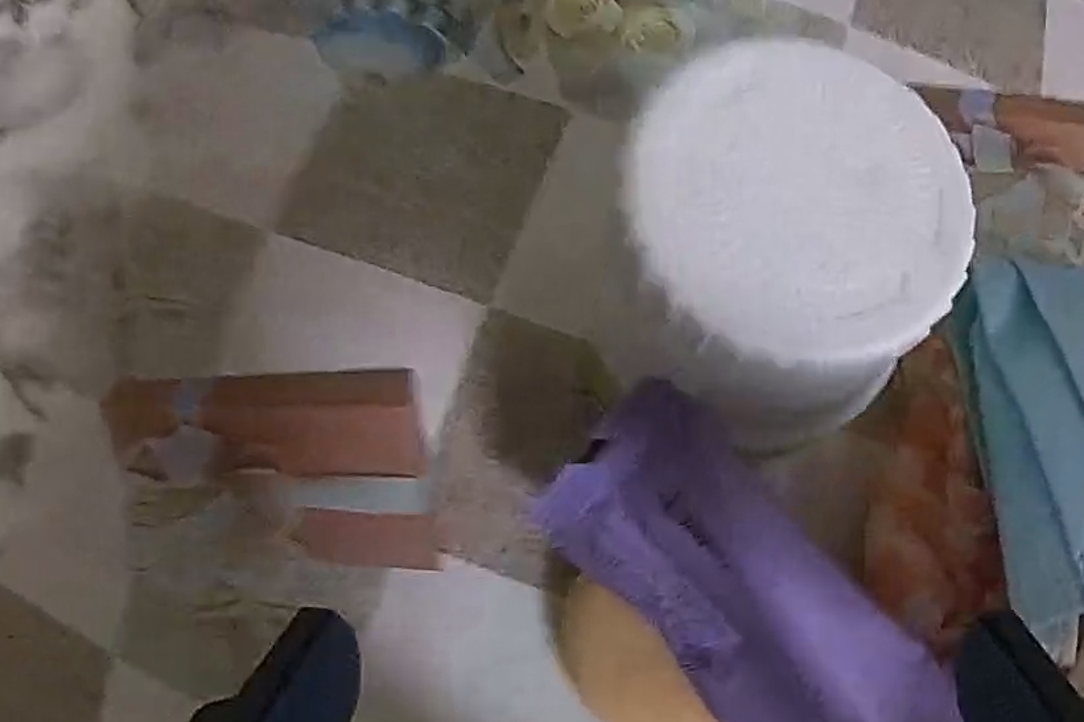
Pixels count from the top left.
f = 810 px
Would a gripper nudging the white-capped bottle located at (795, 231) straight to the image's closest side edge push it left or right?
Right.
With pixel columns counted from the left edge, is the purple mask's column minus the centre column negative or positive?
Positive.
